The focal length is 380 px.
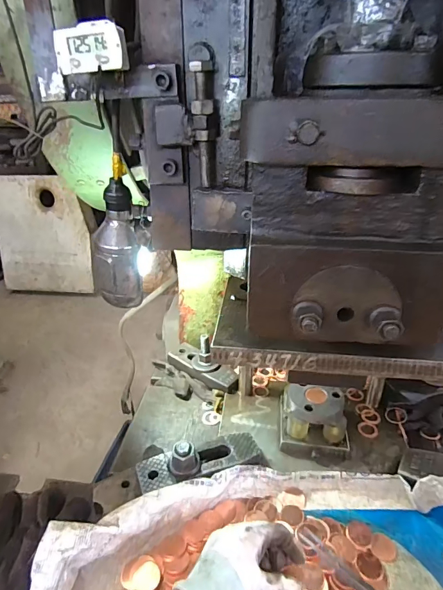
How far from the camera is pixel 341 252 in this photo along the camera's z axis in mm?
376

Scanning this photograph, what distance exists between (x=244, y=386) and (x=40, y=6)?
586 millimetres

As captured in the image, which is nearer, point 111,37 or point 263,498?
point 111,37

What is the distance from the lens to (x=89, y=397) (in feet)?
6.686

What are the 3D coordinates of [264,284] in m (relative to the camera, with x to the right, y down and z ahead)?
(0.045, -0.011, 0.403)

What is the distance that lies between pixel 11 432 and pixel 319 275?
6.752ft

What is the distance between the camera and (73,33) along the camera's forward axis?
0.372 m

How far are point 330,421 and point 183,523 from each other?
0.794 ft

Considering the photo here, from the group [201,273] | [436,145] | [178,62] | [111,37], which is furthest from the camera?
[201,273]

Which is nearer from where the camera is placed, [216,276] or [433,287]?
[433,287]

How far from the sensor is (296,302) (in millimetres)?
407

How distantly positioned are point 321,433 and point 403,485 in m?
0.121

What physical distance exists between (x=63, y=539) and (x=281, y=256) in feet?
1.213

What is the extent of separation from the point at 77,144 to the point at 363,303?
49.8 cm

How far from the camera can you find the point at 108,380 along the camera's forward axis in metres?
2.156

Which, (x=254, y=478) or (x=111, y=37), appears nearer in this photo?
(x=111, y=37)

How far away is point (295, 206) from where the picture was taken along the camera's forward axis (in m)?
0.379

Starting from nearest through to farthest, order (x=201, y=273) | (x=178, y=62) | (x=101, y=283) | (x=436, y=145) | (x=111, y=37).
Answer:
(x=436, y=145)
(x=111, y=37)
(x=178, y=62)
(x=101, y=283)
(x=201, y=273)

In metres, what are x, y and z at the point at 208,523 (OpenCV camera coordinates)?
(-0.017, 0.298, 0.496)

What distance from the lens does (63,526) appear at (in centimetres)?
40.3

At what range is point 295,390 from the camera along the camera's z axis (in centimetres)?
59.0

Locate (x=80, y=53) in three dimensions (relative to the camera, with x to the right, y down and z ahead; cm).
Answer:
(-13.9, -23.9, 37.7)

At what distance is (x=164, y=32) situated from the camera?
0.410m
